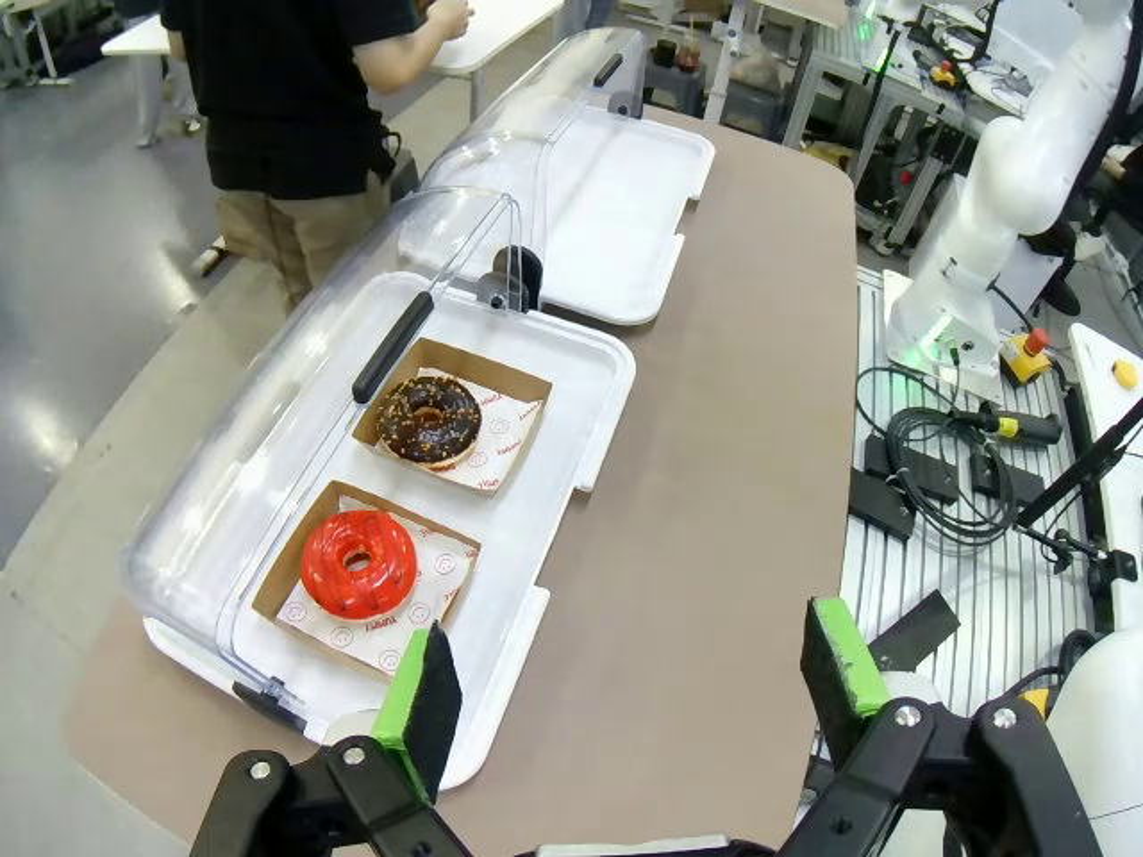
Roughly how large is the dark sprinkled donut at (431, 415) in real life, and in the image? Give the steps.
Actual size ≈ 9.2 cm
Edge pixels: (379, 423), (481, 423)
Size in pixels = 481 - 379 = 102 px
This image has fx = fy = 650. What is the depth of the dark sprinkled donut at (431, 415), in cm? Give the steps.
Distance from the camera = focal length × actual size / size in pixels = 650 × 9.2 / 102 = 58.6 cm
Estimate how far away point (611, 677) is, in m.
0.49
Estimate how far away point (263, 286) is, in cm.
187.4
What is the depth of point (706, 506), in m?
0.58
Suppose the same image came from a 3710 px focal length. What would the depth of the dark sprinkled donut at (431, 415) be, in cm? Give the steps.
Distance from the camera = focal length × actual size / size in pixels = 3710 × 9.2 / 102 = 334.6 cm
